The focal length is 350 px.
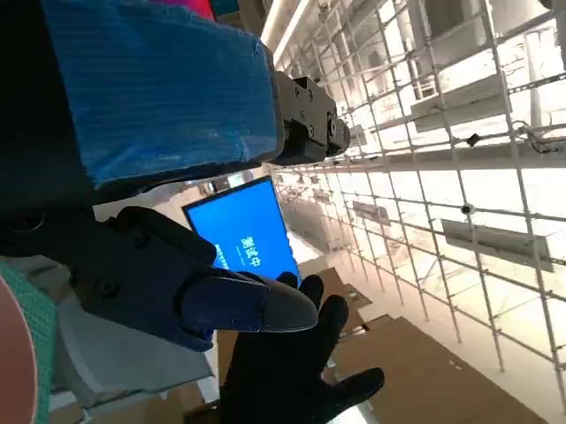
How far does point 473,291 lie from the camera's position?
3268 mm

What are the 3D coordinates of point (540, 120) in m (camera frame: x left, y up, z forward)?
(-1.642, 0.595, 2.177)

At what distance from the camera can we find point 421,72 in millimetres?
3072

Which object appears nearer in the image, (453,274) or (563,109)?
(563,109)

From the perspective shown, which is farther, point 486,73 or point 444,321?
point 444,321

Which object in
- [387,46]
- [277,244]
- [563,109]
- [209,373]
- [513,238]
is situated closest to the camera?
[209,373]

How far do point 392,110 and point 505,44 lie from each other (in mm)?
1402

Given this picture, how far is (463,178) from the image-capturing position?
2.983m

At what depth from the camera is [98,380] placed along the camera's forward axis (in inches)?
40.14

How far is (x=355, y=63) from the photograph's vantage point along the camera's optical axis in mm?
4027

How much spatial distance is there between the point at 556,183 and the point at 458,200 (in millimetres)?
949

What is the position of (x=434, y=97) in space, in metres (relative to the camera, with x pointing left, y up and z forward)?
(-1.324, 1.012, 2.987)

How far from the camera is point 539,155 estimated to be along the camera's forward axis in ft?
7.281

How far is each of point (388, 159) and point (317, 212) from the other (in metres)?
2.253

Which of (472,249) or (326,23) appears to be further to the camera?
(326,23)

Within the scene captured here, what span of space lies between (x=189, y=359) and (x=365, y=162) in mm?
3809

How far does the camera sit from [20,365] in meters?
0.285

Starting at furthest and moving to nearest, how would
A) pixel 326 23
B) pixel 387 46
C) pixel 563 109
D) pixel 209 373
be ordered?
pixel 326 23 → pixel 387 46 → pixel 563 109 → pixel 209 373

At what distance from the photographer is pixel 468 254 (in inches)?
126.87

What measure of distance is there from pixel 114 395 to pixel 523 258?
111.80 inches

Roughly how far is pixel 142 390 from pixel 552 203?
102.57 inches

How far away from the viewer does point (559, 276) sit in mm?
2410

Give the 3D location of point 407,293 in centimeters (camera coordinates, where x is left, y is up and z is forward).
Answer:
(-156.6, -99.5, 432.1)
